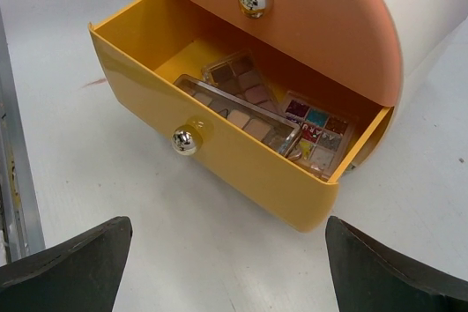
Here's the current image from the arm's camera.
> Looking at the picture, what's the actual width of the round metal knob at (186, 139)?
2.1 cm.
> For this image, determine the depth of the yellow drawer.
32.1 cm.
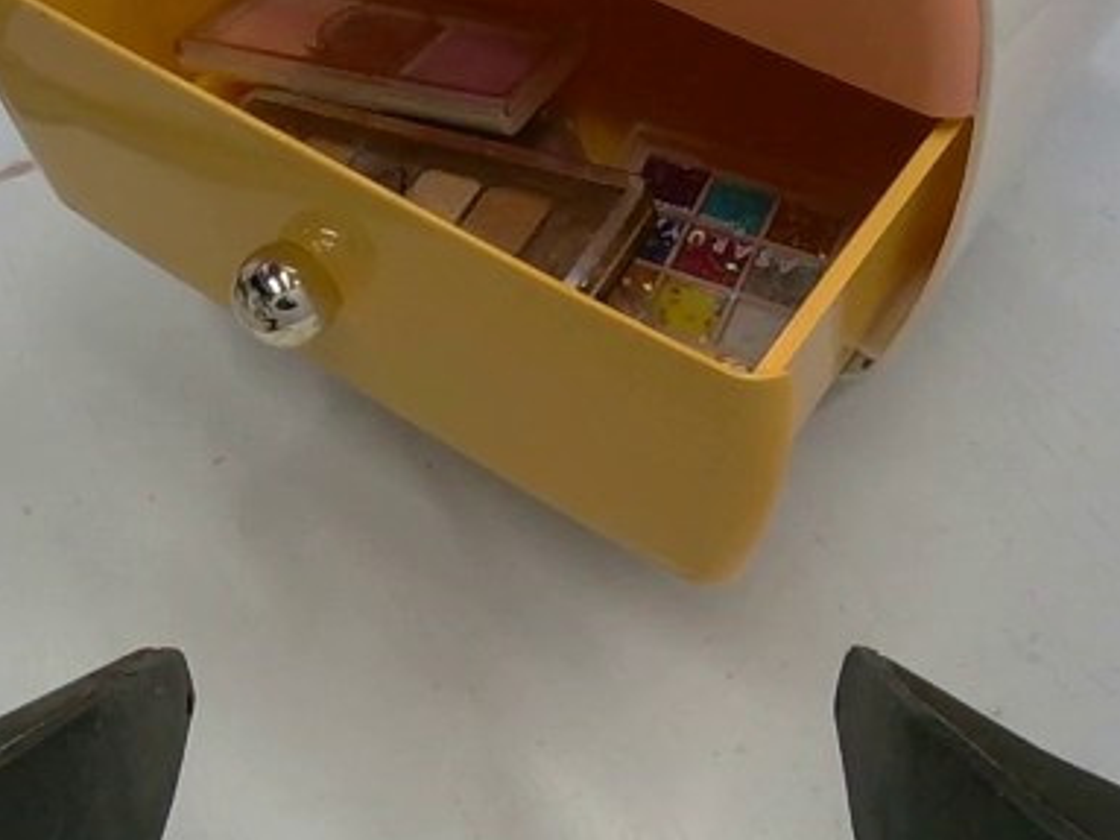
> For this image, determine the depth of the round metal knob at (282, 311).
24.7 cm.
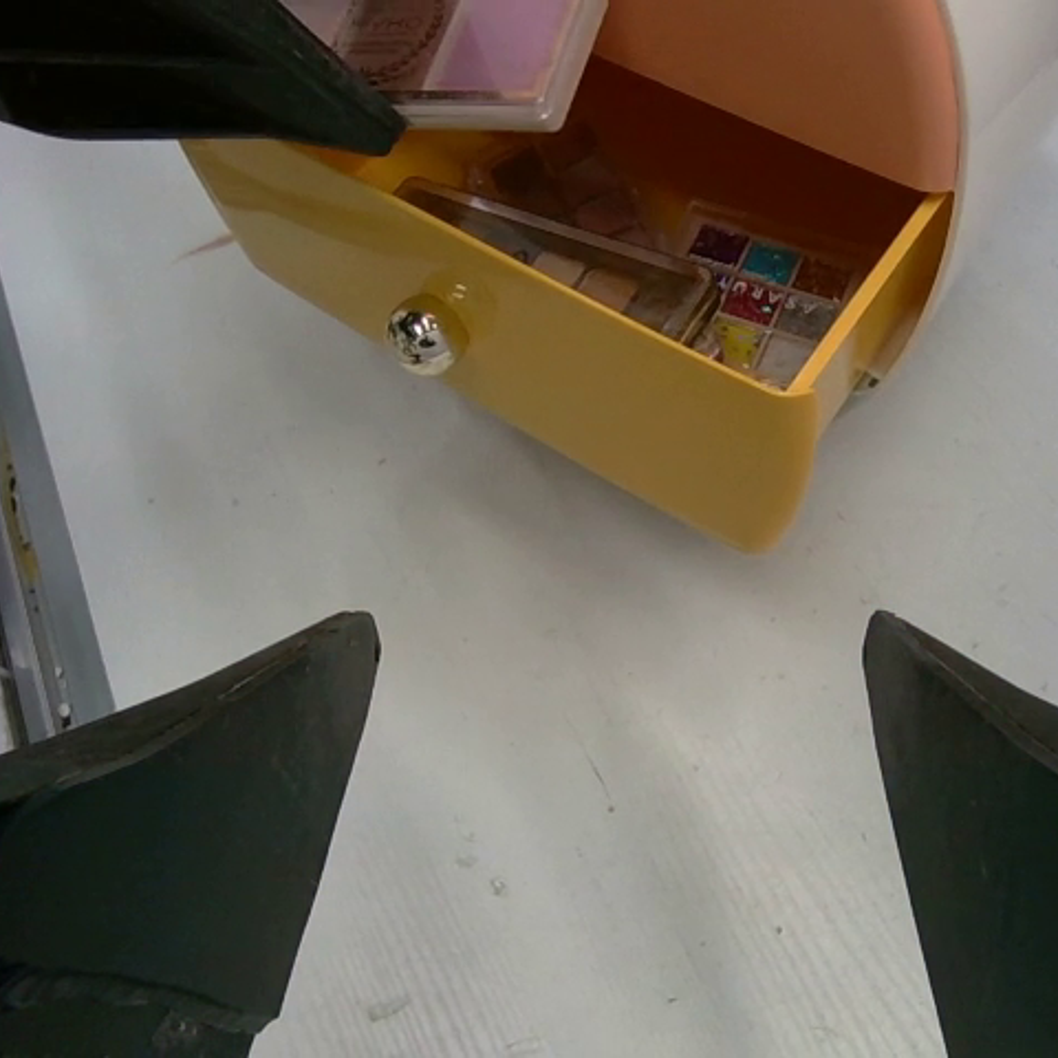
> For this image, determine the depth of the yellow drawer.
22.0 cm.
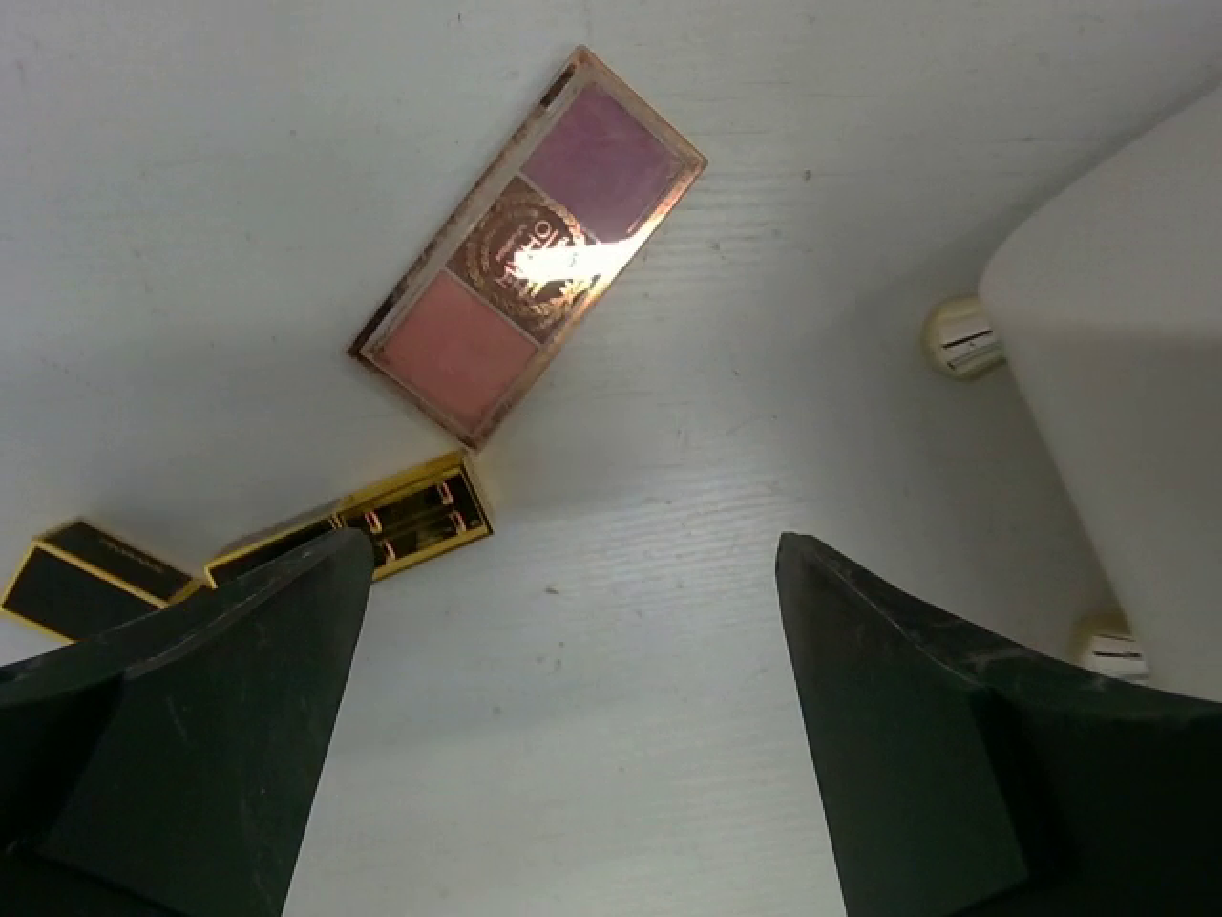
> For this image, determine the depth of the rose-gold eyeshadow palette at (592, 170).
20.8 cm.
